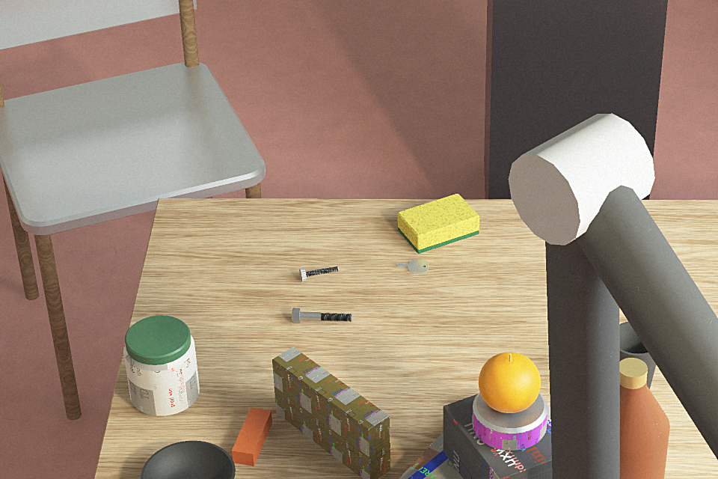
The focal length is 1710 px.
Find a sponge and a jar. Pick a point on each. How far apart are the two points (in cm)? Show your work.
Sponge: pixel (438, 223), depth ≈ 240.7 cm
Jar: pixel (161, 365), depth ≈ 210.4 cm
Offset in the image plane ≈ 39.7 cm
Depth offset = 240.7 - 210.4 = 30.3 cm
Distance = √(offset in the image plane² + depth offset²) = √(39.7² + 30.3²) = 49.9 cm
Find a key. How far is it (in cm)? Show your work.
Pixel: (416, 266)
Opposite edges: (395, 264), (427, 267)
Size in the image = √((427 - 395)² + (267 - 264)²) = 32 px
Actual size ≈ 4.5 cm
Depth = focal length · actual size / size in the image = 1710 · 4.5 / 32 = 240.5 cm
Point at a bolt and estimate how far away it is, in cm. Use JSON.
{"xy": [315, 272], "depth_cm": 236.0}
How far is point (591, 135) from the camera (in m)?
1.431
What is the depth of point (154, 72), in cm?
328.4
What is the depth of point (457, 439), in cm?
198.7
